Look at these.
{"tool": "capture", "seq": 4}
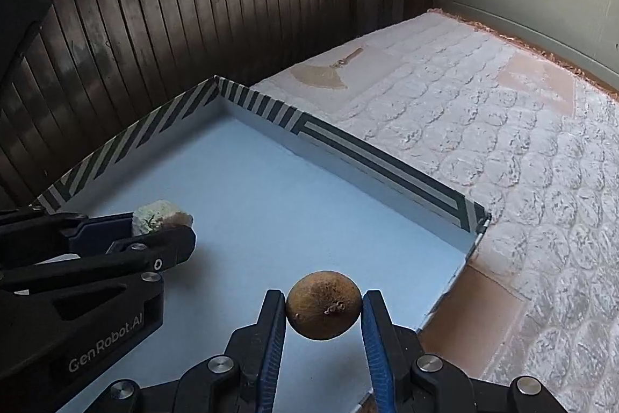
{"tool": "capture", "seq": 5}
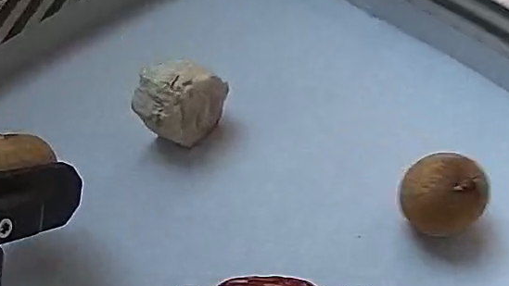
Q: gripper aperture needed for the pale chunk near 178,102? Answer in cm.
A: 3.2 cm.
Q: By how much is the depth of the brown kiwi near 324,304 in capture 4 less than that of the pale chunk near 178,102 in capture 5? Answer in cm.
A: 7.8 cm.
